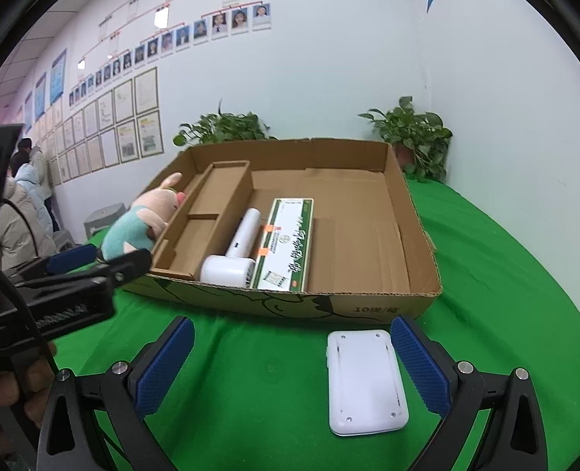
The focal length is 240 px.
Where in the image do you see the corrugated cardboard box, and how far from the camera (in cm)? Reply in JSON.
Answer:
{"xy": [415, 226], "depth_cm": 27.9}

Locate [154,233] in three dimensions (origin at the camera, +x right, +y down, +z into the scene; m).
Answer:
(-0.190, -0.004, 0.295)

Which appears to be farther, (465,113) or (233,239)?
(465,113)

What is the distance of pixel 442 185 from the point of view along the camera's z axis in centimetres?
83.9

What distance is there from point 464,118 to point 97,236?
1302mm

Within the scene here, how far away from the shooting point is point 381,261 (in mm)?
308

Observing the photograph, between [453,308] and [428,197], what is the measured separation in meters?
0.544

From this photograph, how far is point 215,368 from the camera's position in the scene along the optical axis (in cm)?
20.5

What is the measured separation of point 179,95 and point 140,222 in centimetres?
133.3

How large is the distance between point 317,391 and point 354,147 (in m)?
0.431

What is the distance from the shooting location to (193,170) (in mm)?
521

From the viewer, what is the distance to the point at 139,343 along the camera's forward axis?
0.223 meters

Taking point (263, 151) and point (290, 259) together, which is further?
point (263, 151)

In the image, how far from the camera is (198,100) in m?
1.180

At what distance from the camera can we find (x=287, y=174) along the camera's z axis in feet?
1.608

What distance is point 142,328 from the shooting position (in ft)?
0.806

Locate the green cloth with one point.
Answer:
(503, 288)

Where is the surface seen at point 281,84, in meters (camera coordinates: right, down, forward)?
(-0.048, -0.810, 1.081)

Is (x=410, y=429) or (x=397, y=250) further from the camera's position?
(x=397, y=250)
